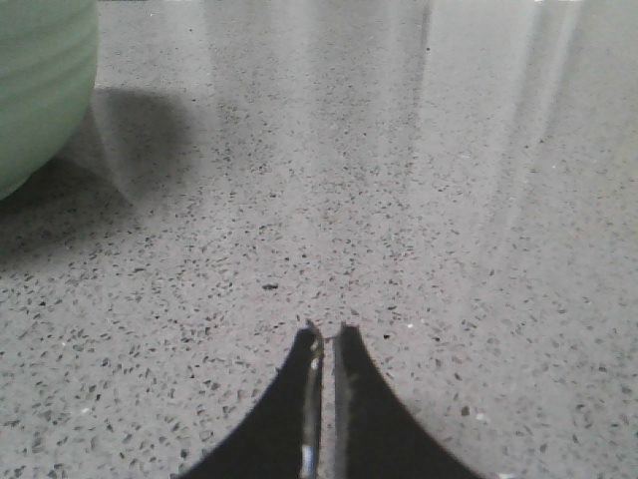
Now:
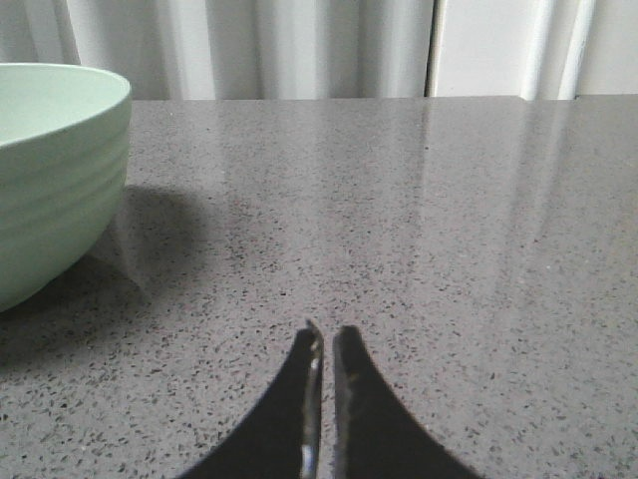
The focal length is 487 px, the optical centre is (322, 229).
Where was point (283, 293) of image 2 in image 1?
[273, 195]
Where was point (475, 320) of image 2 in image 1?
[474, 219]
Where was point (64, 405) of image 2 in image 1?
[42, 303]
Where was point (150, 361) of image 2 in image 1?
[132, 261]
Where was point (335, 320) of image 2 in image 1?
[328, 221]
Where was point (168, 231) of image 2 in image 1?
[150, 133]
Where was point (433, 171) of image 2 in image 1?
[434, 72]
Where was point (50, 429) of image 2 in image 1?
[27, 328]
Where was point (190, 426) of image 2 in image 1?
[177, 322]
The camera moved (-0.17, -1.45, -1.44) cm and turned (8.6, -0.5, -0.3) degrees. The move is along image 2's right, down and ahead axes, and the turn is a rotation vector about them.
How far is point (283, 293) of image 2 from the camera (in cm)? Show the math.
Match in image 1: (273, 195)
Lens distortion: small
Without the rotation = (273, 195) rotated by (-8.6, 0.5, 0.3) degrees = (277, 268)
Parallax in y = 268 − 293 = -25 px
Pixels from centre = 268 − 229 = 39 px
Depth = (focal length × move down − pixels from centre × move ahead) / parallax = (487 × (-1.45) − 39 × (-1.44)) / (-25) = (-706.15 − (-56.16)) / (-25) = -649.99 / (-25) = 26.0 cm
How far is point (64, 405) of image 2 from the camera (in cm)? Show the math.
Match in image 1: (42, 303)
Lens distortion: small
Without the rotation = (42, 303) rotated by (-8.6, 0.5, 0.3) degrees = (37, 378)
Parallax in x = 37 − 64 = -27 px
Pixels from centre = 37 − 322 = -285 px
Depth = (focal length × move right − pixels from centre × move ahead) / parallax = (487 × (-0.17) − (-285) × (-1.44)) / (-27) = (-82.79 − 410.4) / (-27) = -493.19 / (-27) = 18.3 cm
